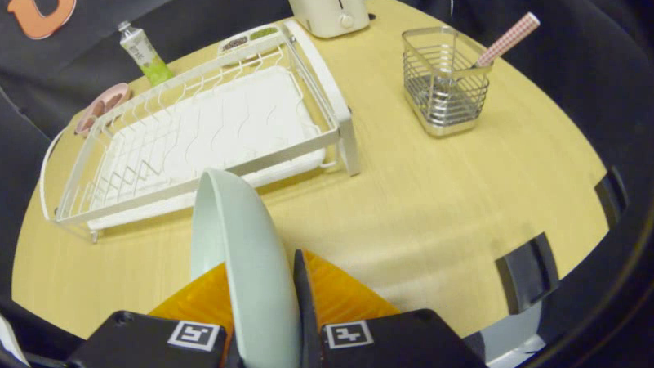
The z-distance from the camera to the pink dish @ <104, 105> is 51.4 cm.
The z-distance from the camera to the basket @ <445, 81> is 22.1 cm.
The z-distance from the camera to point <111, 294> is 21.4 cm.
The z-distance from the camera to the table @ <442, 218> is 21.7 cm.
